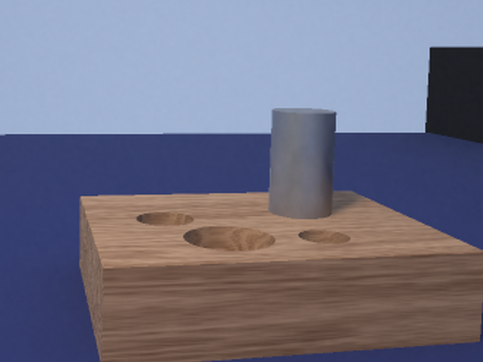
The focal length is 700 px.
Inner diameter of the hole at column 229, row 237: 5.4 centimeters
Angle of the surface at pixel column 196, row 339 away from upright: 0 deg
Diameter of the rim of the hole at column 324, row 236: 3.1 centimeters
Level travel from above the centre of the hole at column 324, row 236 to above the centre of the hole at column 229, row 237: 5.8 centimeters
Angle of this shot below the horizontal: 11 deg
